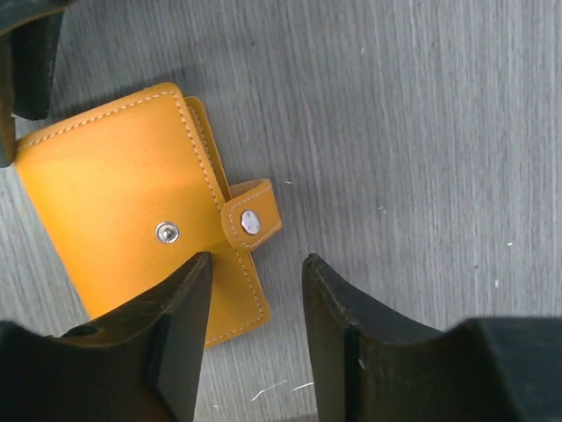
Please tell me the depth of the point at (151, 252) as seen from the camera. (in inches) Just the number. 5.7
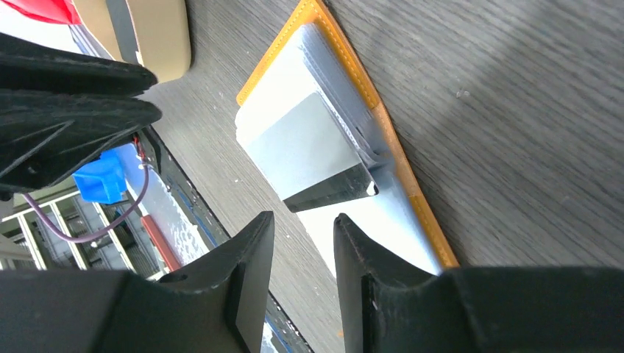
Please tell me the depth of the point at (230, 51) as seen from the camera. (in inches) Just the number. 8.6
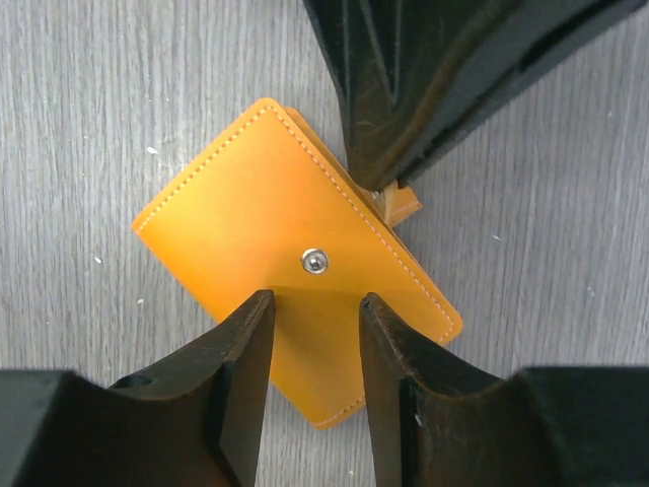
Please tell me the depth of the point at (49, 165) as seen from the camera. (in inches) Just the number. 6.7
